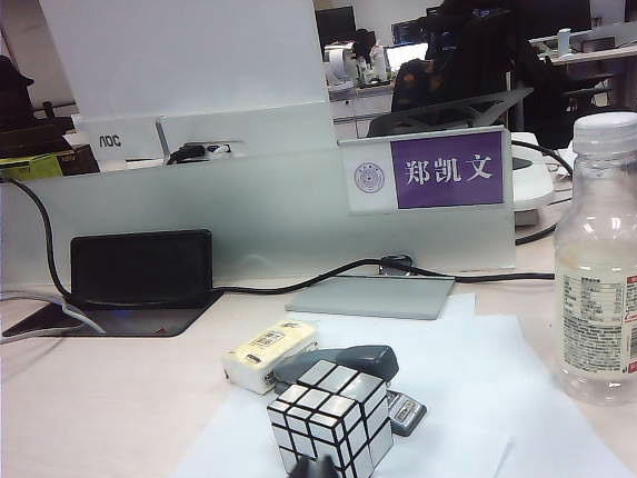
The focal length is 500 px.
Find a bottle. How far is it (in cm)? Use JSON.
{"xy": [606, 261], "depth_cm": 33.3}
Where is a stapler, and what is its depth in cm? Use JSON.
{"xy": [371, 358], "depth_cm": 37.1}
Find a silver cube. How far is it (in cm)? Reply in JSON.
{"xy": [330, 422], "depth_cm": 30.7}
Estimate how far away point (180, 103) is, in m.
0.804
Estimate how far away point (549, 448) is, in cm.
34.3
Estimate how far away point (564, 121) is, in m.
3.134
